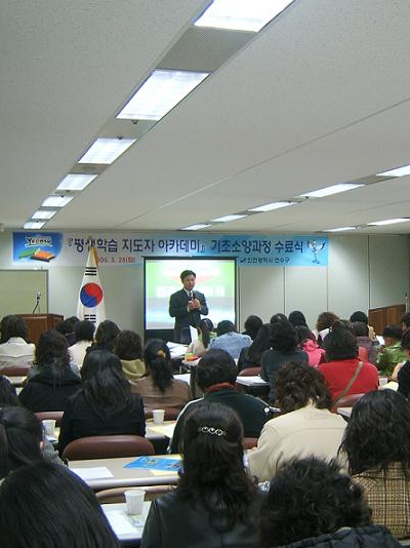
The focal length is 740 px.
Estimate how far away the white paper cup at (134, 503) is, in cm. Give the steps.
Endpoints: (133, 488), (133, 516)
True span ≈ 10.6 cm
Apparent span = 516 - 488 = 28 px
Depth = focal length * true span / apparent span = 740 * 10.6 / 28 = 280.1 cm
